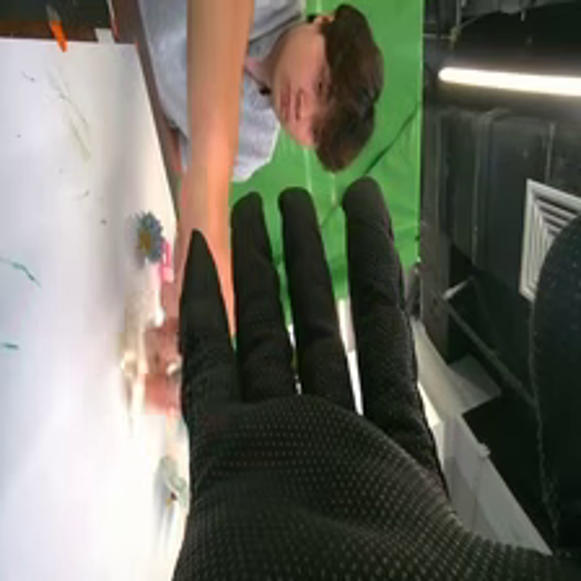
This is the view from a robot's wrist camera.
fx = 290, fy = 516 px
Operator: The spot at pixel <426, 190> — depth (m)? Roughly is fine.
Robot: 2.44 m
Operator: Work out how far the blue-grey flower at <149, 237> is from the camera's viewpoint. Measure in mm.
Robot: 316 mm
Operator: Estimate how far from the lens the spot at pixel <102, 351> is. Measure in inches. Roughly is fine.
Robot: 9 in
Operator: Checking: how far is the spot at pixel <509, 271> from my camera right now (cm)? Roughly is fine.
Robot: 183 cm
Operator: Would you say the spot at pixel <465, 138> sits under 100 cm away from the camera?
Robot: no
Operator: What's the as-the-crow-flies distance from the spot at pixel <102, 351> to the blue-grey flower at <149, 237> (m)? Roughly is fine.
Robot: 0.11 m
